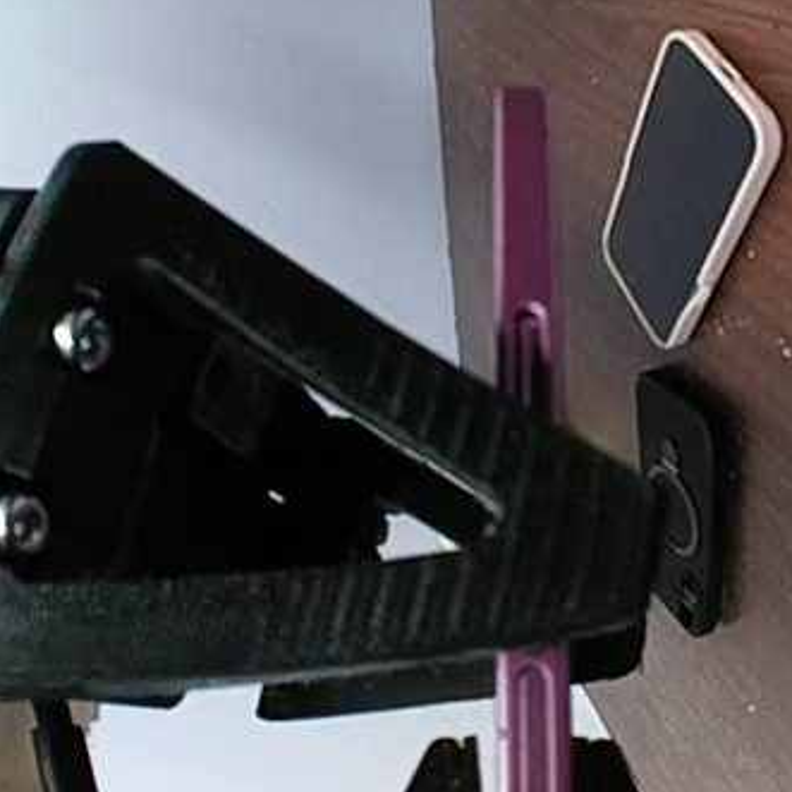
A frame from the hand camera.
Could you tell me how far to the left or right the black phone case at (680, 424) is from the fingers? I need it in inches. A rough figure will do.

right: 3 in

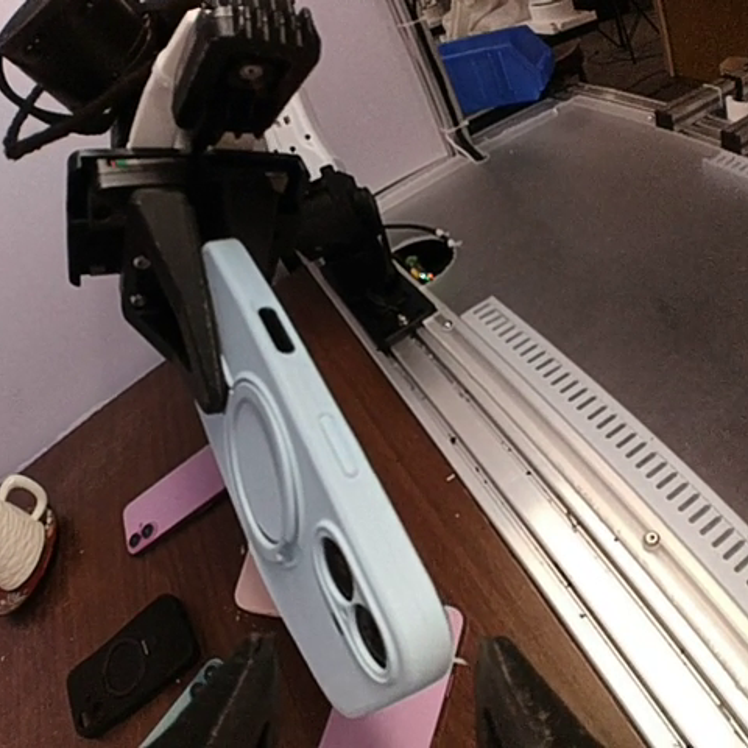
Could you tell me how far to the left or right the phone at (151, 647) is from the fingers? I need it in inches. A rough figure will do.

left: 7 in

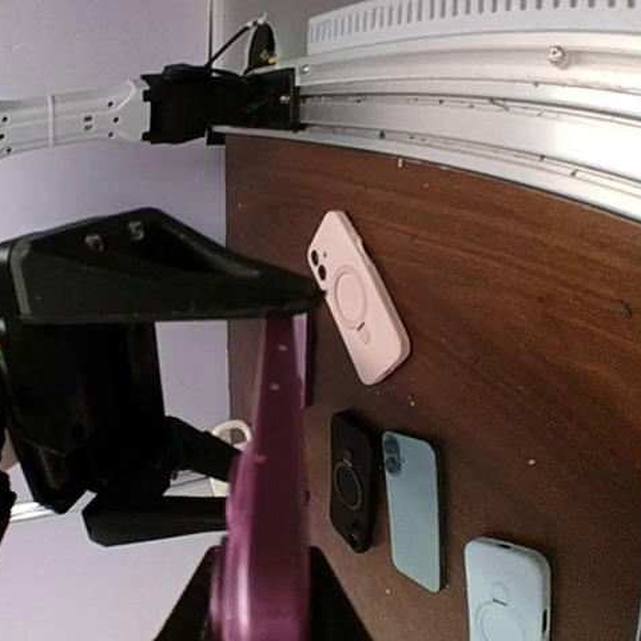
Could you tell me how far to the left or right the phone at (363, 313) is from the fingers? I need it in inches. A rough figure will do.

right: 3 in

